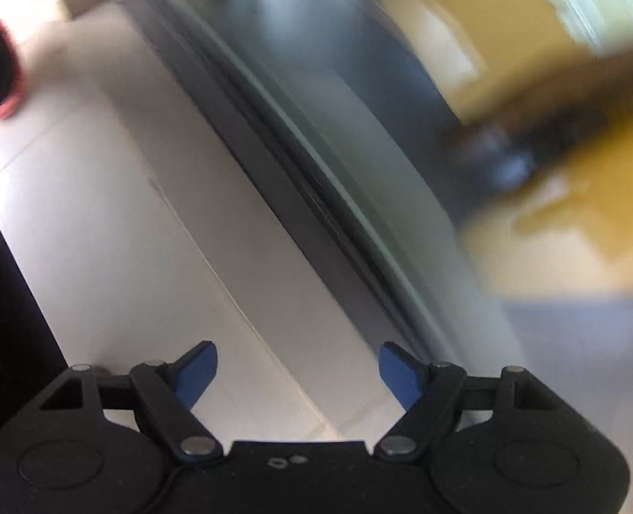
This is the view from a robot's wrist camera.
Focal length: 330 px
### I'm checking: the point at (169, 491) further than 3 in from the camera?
No.

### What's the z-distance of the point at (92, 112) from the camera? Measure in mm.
Looks like 367 mm.

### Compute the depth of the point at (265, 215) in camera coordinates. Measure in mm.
Around 381 mm.

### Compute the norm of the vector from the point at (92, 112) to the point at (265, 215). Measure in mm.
It comes to 303 mm.

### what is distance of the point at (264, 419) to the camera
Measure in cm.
I'd say 33.6 cm.

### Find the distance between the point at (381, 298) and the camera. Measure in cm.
36.2 cm, roughly.

